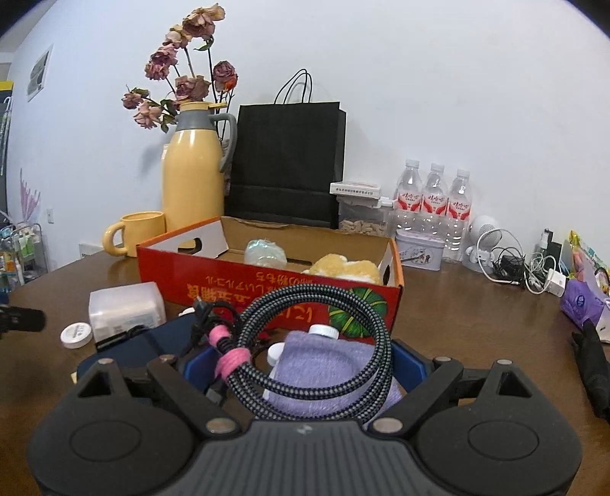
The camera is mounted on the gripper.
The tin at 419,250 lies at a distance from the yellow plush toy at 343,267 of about 27.5 cm.
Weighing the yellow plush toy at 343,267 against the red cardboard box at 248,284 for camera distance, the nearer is the red cardboard box.
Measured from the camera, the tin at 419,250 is 55.2 cm away.
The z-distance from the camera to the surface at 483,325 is 34.4 cm.
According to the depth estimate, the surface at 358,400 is 10.9 cm from the camera.
